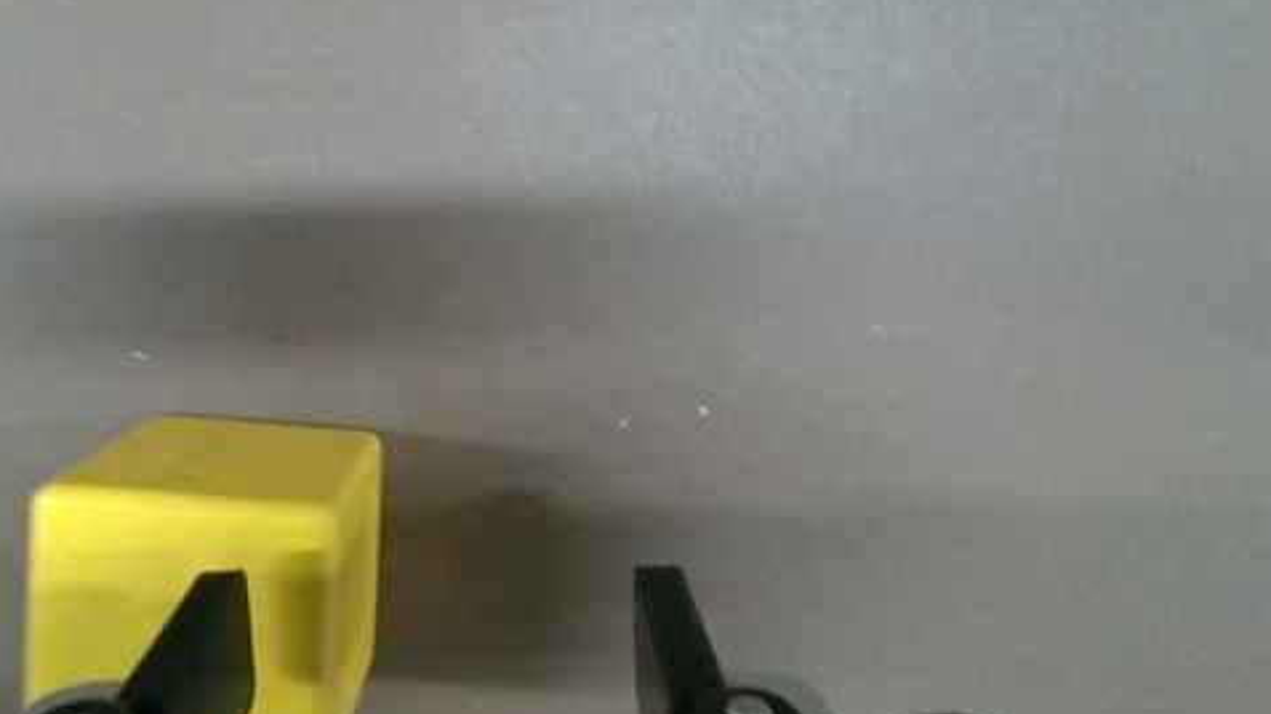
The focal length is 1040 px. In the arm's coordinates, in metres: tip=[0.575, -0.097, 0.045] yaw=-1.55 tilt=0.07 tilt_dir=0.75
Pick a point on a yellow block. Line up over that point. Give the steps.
Yellow block: at (179, 499)
Going straight down, the gripper lands at: (465, 526)
Gap right in the picture ~ -0.044 m
Gap up in the picture ~ 0.018 m
Picture right, in the arm's axes = (cos(yaw), sin(yaw)) = (cos(-1.55), sin(-1.55)) = (0.021, -1.000)
Picture up, in the arm's axes = (-sin(yaw), cos(yaw)) = (1.000, 0.021)
Move = gap right * picture right + gap up * picture up = -0.044 * (0.021, -1.000) + 0.018 * (1.000, 0.021) = (0.017, 0.044) m
Target = tip + move = (0.575, -0.097) + (0.017, 0.044) = (0.592, -0.053) m
Length of the move = sqrt(0.017**2 + 0.044**2) = 0.047 m
Lined up before the move (within 0.02 m)? 0.047 >= 0.02, so no
